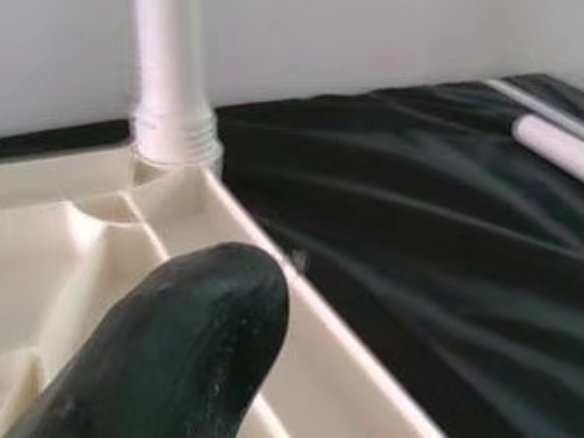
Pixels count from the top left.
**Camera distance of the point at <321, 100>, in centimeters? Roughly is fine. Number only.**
62

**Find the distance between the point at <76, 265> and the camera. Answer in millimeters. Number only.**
380

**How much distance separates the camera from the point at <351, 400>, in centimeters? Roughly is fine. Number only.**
30

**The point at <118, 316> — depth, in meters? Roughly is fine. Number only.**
0.07

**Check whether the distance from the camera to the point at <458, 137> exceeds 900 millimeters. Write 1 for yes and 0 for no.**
0

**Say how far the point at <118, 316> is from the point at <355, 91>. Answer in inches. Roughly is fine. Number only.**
24

